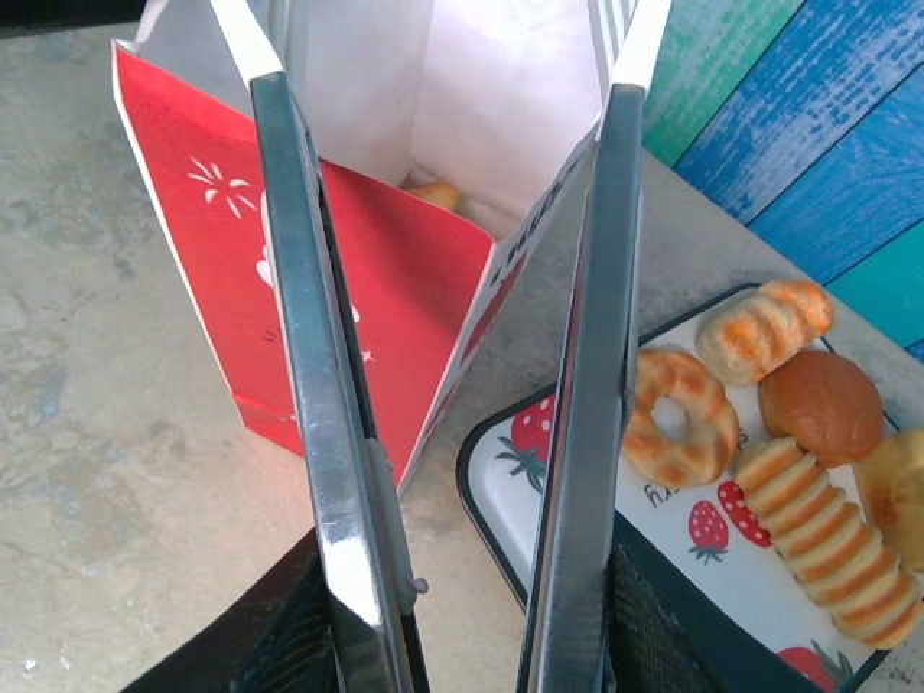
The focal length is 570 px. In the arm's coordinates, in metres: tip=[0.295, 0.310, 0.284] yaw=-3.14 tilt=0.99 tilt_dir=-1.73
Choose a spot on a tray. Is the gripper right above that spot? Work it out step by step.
Tray: pixel (745, 581)
Spot straight below the gripper: (364, 610)
Gap right in the picture: about 0.261 m
Gap up in the picture: about 0.021 m
Picture right, in the arm's axes = (cos(yaw), sin(yaw)) = (cos(-3.14), sin(-3.14)) = (-1.000, -0.002)
Picture up, in the arm's axes = (-sin(yaw), cos(yaw)) = (0.002, -1.000)
Move = gap right * picture right + gap up * picture up = 0.261 * (-1.000, -0.002) + 0.021 * (0.002, -1.000) = (-0.261, -0.022) m
New position = tip + move = (0.295, 0.310) + (-0.261, -0.022) = (0.034, 0.288) m
Length of the move = sqrt((-0.261)^2 + (-0.022)^2) = 0.262 m
Lined up (within 0.02 m)? 0.262 >= 0.02, so no
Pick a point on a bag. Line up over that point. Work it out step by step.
Bag: pixel (472, 94)
Spot straight below the gripper: (364, 610)
Gap right in the picture: about 0.031 m
Gap up in the picture: about 0.267 m
Picture right, in the arm's axes = (cos(yaw), sin(yaw)) = (cos(-3.14), sin(-3.14)) = (-1.000, -0.002)
Picture up, in the arm's axes = (-sin(yaw), cos(yaw)) = (0.002, -1.000)
Move = gap right * picture right + gap up * picture up = 0.031 * (-1.000, -0.002) + 0.267 * (0.002, -1.000) = (-0.030, -0.267) m
New position = tip + move = (0.295, 0.310) + (-0.030, -0.267) = (0.265, 0.043) m
Length of the move = sqrt((-0.030)^2 + (-0.267)^2) = 0.269 m
Lined up before moving (within 0.02 m)? 0.269 >= 0.02, so no
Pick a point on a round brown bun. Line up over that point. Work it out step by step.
Round brown bun: pixel (819, 400)
Spot straight below the gripper: (364, 610)
Gap right in the picture: about 0.320 m
Gap up in the picture: about 0.141 m
Picture right, in the arm's axes = (cos(yaw), sin(yaw)) = (cos(-3.14), sin(-3.14)) = (-1.000, -0.002)
Picture up, in the arm's axes = (-sin(yaw), cos(yaw)) = (0.002, -1.000)
Move = gap right * picture right + gap up * picture up = 0.320 * (-1.000, -0.002) + 0.141 * (0.002, -1.000) = (-0.320, -0.142) m
New position = tip + move = (0.295, 0.310) + (-0.320, -0.142) = (-0.025, 0.168) m
Length of the move = sqrt((-0.320)^2 + (-0.142)^2) = 0.350 m
Lined up before moving (within 0.02 m)? 0.350 >= 0.02, so no
